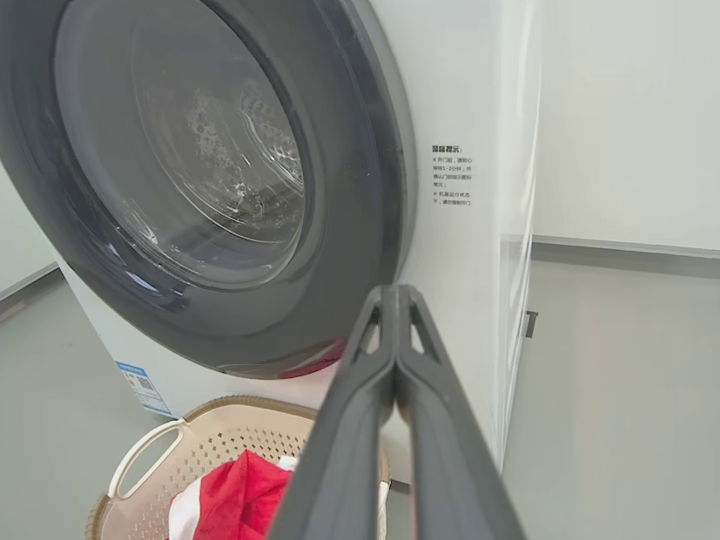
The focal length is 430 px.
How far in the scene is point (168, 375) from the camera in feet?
2.097

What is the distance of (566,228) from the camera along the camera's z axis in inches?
36.20

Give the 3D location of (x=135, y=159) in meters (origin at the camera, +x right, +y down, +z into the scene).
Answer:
(-0.242, -0.118, 0.471)

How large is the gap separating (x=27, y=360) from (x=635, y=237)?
140.7cm

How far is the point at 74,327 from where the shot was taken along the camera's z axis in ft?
3.642

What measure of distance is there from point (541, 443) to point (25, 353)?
1.171m

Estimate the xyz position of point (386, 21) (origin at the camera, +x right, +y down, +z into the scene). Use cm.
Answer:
(1.8, -16.6, 29.2)

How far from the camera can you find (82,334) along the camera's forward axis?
3.519ft

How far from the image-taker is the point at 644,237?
862 mm

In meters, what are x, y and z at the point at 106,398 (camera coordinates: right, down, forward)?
(-0.501, 0.254, 0.838)

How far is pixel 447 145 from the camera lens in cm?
31.6

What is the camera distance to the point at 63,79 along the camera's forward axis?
16.04 inches

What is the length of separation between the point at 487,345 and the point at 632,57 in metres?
0.641

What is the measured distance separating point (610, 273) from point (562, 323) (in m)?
0.234

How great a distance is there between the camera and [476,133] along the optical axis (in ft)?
0.999

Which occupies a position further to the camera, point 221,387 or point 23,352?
point 23,352

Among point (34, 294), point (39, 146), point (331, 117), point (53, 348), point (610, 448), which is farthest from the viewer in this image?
point (34, 294)

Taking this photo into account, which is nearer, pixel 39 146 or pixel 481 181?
pixel 481 181

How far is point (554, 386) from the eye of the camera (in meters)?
0.692

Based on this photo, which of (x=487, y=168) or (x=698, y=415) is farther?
(x=698, y=415)

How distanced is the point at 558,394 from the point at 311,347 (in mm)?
481

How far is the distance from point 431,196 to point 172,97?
26.5 cm

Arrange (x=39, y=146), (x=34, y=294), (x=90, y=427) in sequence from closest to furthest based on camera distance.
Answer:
(x=39, y=146), (x=90, y=427), (x=34, y=294)
